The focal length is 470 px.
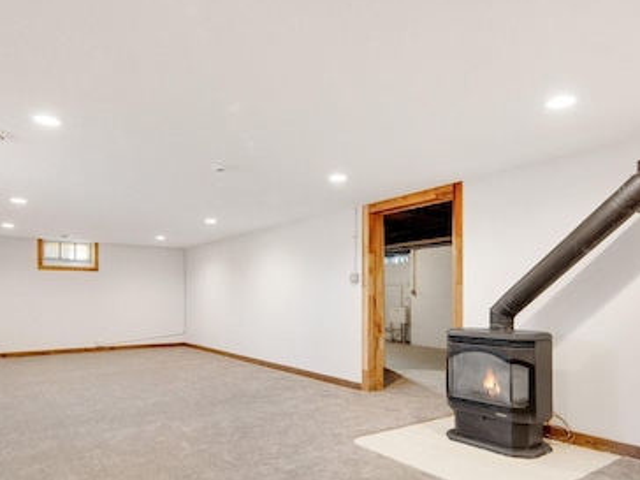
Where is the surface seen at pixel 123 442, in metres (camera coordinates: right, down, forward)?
(-1.51, 1.57, 3.47)

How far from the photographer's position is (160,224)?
7.04 meters

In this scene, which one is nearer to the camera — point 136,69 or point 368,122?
point 136,69

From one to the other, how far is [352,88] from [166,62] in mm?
950

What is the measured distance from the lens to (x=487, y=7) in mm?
1911

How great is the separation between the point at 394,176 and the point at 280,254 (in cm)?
314

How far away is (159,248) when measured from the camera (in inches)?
393

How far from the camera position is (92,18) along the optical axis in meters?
1.95

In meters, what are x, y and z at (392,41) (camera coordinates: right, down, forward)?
(0.31, -0.85, 2.14)

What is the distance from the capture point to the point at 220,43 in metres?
2.14

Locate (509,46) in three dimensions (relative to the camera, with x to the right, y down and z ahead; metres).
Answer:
(0.84, -0.84, 2.19)

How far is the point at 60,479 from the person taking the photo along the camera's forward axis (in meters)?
2.76

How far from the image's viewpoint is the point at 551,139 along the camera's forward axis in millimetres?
3422

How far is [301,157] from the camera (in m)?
3.79

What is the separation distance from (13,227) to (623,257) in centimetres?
808

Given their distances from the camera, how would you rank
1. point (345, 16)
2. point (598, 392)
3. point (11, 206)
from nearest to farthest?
point (345, 16) < point (598, 392) < point (11, 206)

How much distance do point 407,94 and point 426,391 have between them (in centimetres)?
394

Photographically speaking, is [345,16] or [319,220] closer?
[345,16]

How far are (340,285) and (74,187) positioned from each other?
10.5 feet

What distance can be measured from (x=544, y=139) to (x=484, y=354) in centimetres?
159

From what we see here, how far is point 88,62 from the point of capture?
229 centimetres

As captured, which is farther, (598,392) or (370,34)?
(598,392)

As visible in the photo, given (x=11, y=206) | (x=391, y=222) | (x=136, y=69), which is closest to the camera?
(x=136, y=69)
